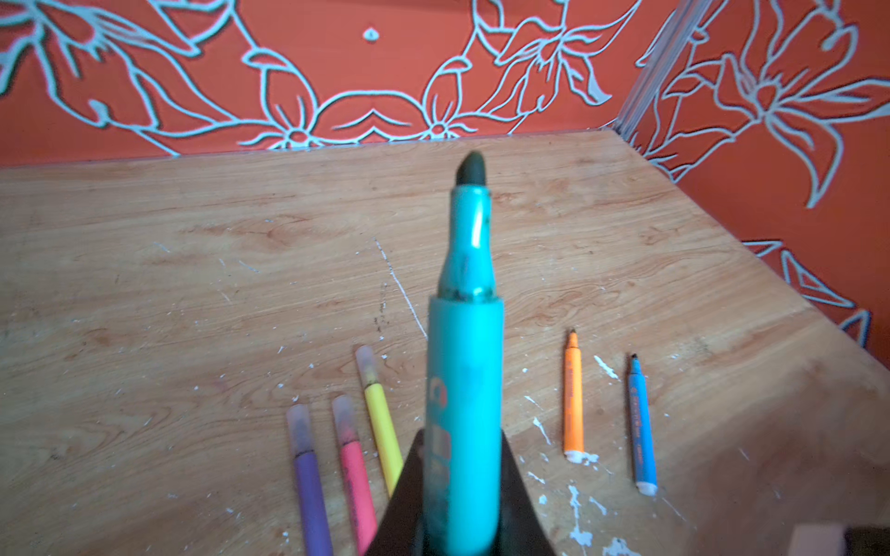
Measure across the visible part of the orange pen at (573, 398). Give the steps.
Actual span ≈ 12.0 cm
Opposite edges: (572, 330), (574, 462)
Apparent span = sqrt((574 - 572)^2 + (462 - 330)^2) = 132 px
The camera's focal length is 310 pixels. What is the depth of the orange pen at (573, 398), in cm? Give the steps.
Depth = focal length * actual span / apparent span = 310 * 12.0 / 132 = 28.2 cm
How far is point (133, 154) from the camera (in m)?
0.41
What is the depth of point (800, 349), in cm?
39.2
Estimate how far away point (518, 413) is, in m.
0.29
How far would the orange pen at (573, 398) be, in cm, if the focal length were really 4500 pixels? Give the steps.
Depth = focal length * actual span / apparent span = 4500 * 12.0 / 132 = 409.1 cm
